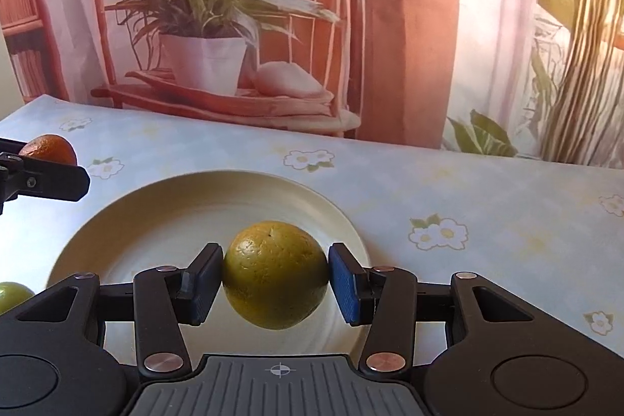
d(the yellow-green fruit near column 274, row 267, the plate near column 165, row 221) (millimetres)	163
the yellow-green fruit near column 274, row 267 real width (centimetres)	4
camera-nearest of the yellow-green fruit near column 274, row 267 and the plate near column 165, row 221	yellow-green fruit
